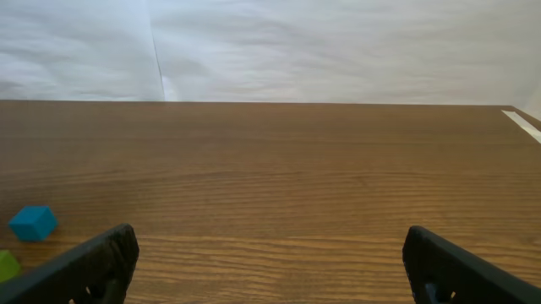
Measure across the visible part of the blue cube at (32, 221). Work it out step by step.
Actual size ≈ 3.8 cm
Endpoints: (32, 206), (32, 241)
Size in pixels = 241 − 206 = 35 px
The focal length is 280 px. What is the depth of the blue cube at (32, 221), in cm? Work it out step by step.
Distance = focal length × actual size / size in pixels = 280 × 3.8 / 35 = 30.4 cm
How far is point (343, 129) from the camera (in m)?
0.536
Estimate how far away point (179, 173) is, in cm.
41.1
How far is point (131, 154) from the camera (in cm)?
45.3
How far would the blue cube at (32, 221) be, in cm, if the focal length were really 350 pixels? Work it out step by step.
Distance = focal length × actual size / size in pixels = 350 × 3.8 / 35 = 38.0 cm
